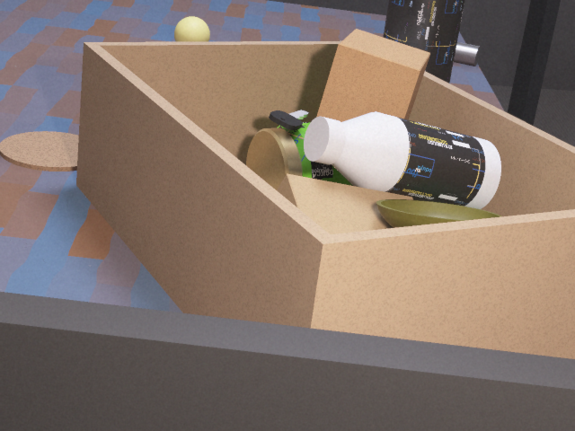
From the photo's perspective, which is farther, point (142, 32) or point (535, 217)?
point (142, 32)

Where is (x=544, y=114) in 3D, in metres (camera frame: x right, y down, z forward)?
(0.983, -0.386, 4.132)

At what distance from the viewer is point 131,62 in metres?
0.857

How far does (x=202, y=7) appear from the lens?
156.7cm

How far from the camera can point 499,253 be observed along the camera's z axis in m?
0.602

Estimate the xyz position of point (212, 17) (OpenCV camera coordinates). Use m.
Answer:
(-0.105, -0.277, 1.516)

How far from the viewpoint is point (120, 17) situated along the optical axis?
4.753ft

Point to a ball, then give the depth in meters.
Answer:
(191, 30), 1.296 meters

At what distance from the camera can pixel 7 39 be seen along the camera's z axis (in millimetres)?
1278

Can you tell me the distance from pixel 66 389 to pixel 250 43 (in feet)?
1.952

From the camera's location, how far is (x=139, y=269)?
2.490 feet

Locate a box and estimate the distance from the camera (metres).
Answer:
(372, 78), 0.780 metres

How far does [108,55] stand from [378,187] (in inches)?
9.40

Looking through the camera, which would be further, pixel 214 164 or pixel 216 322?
pixel 214 164

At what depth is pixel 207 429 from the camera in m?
0.350

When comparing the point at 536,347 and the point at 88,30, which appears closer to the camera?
the point at 536,347

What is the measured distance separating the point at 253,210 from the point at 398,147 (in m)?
0.149

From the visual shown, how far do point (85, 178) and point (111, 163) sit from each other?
6.5cm

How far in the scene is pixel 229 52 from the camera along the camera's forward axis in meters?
0.895
